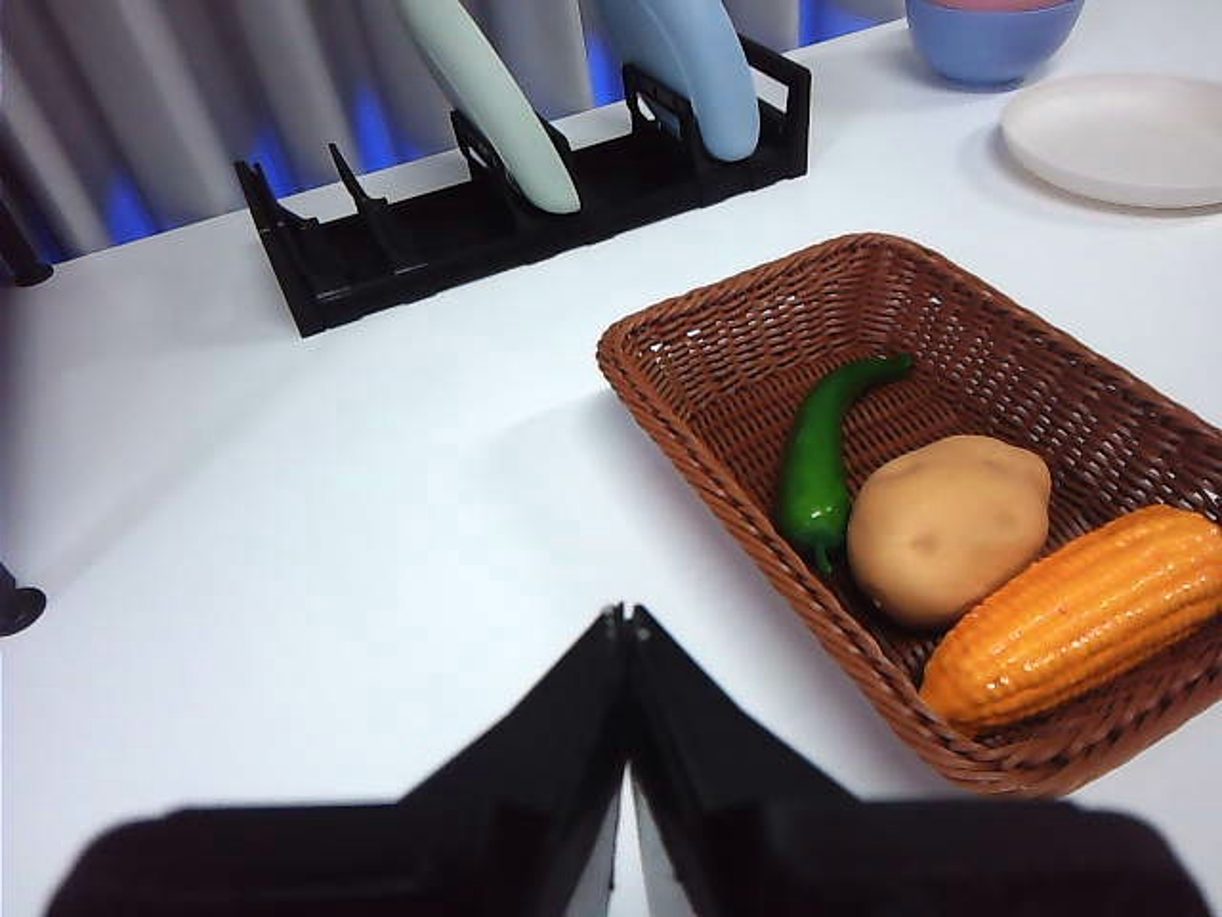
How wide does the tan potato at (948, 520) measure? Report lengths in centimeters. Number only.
6.1
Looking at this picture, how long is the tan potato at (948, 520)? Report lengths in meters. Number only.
0.087
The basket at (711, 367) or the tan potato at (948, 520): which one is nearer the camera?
tan potato
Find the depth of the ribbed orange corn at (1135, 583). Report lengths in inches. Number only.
11.9
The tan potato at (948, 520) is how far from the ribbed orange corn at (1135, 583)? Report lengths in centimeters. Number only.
6.4
